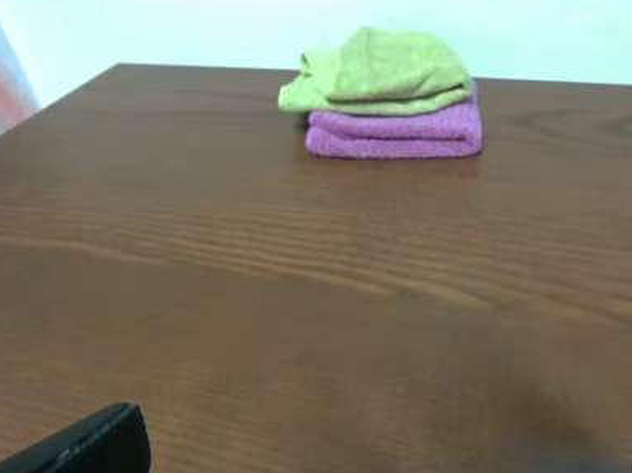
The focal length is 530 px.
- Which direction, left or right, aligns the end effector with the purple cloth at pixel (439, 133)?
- right
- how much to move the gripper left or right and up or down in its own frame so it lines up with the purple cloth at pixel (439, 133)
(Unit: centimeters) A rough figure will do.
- 4 cm to the right and 4 cm down
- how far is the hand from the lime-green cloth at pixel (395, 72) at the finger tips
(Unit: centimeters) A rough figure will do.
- 42 cm
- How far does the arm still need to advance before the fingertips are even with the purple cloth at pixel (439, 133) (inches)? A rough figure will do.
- 15 in
